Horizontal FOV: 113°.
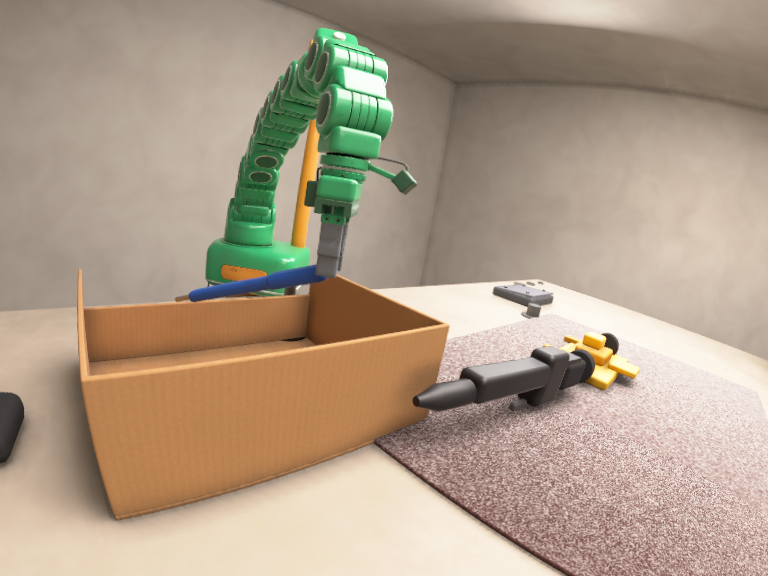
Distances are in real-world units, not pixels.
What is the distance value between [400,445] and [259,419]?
0.249 meters

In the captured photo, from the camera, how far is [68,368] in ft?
1.809

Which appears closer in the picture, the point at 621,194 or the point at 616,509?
the point at 616,509

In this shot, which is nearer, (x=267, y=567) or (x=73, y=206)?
(x=267, y=567)

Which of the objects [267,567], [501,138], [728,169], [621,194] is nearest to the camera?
[267,567]

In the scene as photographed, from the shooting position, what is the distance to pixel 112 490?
0.301 meters

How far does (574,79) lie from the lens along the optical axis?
121.02 inches

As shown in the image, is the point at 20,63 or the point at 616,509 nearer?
the point at 616,509

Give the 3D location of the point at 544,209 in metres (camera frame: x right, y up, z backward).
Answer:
(1.573, 0.769, -3.557)

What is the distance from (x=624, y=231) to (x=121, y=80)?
13.675 feet

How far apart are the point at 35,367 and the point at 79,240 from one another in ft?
7.377

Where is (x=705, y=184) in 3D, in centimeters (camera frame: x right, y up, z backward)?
(267.8, 86.2, -239.9)

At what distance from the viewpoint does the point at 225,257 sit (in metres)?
1.137

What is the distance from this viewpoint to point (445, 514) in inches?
17.50

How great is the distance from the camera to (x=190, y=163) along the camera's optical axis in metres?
2.565

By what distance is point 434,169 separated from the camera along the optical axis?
4.372 metres

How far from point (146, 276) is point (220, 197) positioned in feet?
2.761

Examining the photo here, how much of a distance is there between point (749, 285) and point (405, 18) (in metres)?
3.553

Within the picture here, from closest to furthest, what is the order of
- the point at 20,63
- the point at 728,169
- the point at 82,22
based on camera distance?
the point at 20,63
the point at 82,22
the point at 728,169

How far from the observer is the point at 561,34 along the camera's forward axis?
2.286m

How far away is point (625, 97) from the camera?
111.02 inches

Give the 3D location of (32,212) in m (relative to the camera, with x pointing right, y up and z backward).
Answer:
(-2.361, 0.507, -1.837)

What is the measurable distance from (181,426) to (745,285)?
3.639 meters
